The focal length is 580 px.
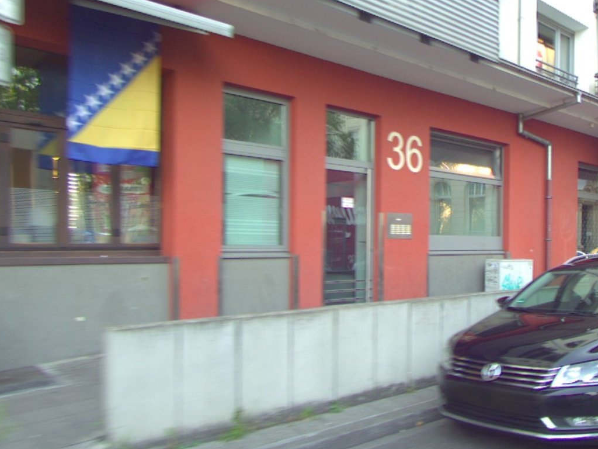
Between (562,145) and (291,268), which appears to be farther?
(562,145)

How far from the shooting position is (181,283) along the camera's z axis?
6874 millimetres

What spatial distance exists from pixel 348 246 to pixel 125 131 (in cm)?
510

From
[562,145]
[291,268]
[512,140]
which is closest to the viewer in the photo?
[291,268]

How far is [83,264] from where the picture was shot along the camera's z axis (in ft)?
20.9

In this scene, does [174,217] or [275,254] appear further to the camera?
[275,254]

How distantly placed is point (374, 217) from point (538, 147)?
4878 millimetres

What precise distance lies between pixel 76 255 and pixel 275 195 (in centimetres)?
264

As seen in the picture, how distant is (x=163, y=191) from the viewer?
7.14 metres

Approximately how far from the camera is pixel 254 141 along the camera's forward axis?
25.1 ft

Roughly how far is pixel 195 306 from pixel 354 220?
3.37 meters

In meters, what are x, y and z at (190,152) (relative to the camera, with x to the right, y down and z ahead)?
(-1.25, -0.80, 6.98)

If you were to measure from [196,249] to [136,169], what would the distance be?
4.26ft

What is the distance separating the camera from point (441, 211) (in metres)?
12.5

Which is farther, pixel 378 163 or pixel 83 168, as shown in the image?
pixel 378 163

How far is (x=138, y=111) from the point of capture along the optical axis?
6.39 m

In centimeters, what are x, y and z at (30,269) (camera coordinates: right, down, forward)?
(-265, 43, 608)

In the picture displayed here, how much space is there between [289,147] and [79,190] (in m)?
2.70

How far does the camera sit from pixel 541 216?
38.2ft

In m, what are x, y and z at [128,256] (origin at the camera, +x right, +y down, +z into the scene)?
(-1.87, 0.35, 6.65)

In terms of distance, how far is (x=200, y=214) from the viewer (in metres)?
7.03

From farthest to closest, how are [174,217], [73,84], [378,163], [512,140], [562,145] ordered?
[562,145] > [512,140] > [378,163] > [174,217] > [73,84]

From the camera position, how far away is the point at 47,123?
641cm
